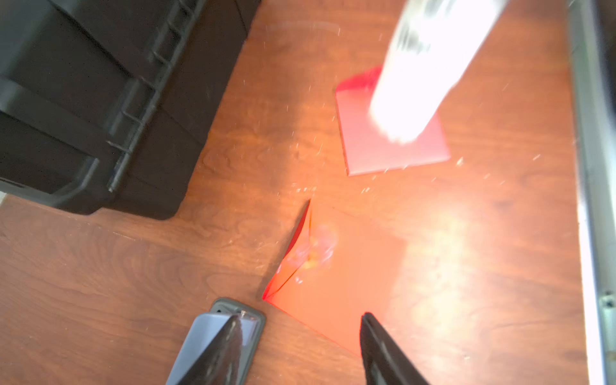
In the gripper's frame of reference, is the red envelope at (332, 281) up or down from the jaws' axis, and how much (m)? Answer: down 0.115
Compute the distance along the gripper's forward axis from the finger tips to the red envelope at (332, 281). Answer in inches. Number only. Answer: 5.1
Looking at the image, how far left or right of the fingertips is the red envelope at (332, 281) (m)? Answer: right 0.035
